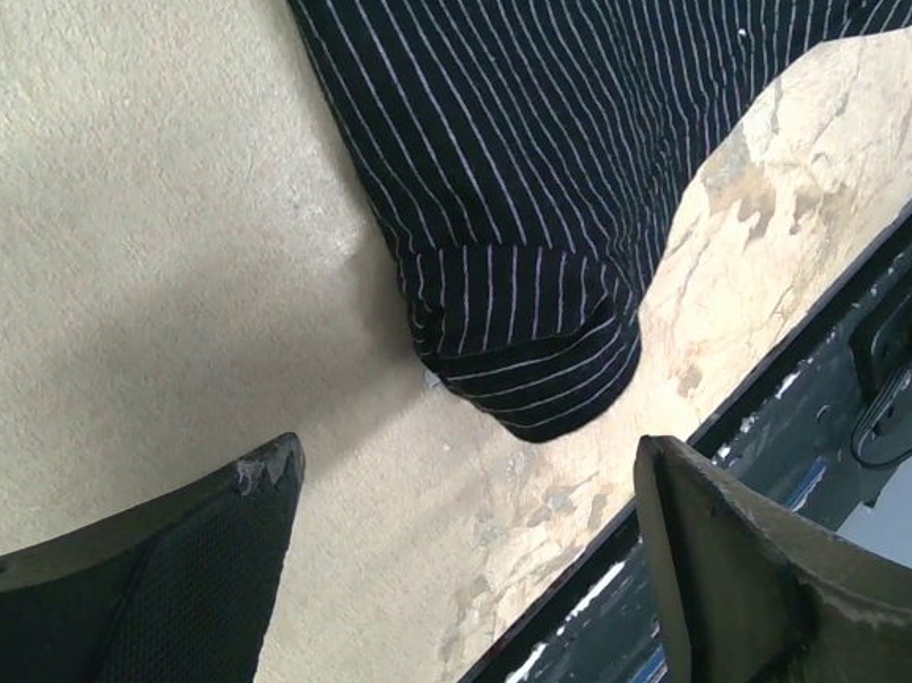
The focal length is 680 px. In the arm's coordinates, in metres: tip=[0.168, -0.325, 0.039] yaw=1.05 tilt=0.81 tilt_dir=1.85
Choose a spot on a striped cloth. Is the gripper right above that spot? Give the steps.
Striped cloth: at (543, 78)
Where the gripper would land: (409, 403)
Error right in the picture ≈ 0.033 m
Error up in the picture ≈ 0.080 m
Picture right, in the arm's axes = (cos(yaw), sin(yaw)) = (cos(1.05), sin(1.05)) = (0.498, 0.867)
Picture up, in the arm's axes = (-sin(yaw), cos(yaw)) = (-0.867, 0.498)
Move = error right × picture right + error up × picture up = 0.033 × (0.498, 0.867) + 0.080 × (-0.867, 0.498) = (-0.053, 0.068) m
Target = tip + move = (0.168, -0.325) + (-0.053, 0.068) = (0.115, -0.257) m
Distance to move = √((-0.053)² + 0.068²) = 0.086 m
Lined up (within 0.02 m)? 0.086 ≥ 0.02, so no
